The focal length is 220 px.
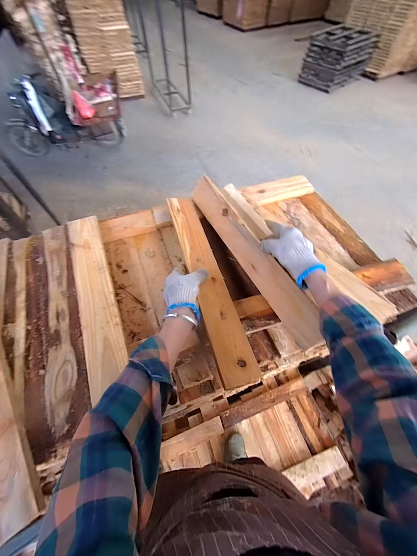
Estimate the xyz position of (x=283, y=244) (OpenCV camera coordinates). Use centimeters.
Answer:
(14.1, -6.3, 40.8)

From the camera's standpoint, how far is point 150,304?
1.629ft

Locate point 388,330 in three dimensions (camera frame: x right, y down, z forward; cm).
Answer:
(59.7, 17.4, 72.4)

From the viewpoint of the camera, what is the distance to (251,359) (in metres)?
0.396

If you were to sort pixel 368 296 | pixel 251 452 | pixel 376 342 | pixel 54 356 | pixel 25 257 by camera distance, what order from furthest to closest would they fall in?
pixel 251 452, pixel 25 257, pixel 368 296, pixel 54 356, pixel 376 342

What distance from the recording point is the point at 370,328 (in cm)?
31.2

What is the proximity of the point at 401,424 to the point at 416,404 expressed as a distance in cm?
3.2

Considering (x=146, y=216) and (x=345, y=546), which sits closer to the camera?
(x=345, y=546)

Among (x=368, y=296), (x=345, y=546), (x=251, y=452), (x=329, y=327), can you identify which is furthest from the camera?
(x=251, y=452)

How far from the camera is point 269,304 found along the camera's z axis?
0.464 meters

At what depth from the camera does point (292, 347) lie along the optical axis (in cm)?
44.5

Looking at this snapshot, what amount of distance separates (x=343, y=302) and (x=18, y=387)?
1.823 ft

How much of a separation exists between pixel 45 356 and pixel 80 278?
0.168 metres

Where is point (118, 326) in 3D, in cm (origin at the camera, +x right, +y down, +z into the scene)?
(-17.7, 9.6, 43.0)

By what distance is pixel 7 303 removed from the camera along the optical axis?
17.80 inches

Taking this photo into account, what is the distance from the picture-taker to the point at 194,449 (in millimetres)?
1047

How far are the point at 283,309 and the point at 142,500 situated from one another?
35.4 cm

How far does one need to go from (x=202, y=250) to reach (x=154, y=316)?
0.627 ft

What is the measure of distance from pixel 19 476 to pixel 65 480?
0.180 m

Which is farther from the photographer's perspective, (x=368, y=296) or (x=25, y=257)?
(x=25, y=257)

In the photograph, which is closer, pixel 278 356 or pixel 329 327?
pixel 329 327

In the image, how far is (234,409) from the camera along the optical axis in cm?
112.5

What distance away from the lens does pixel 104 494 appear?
7.69 inches
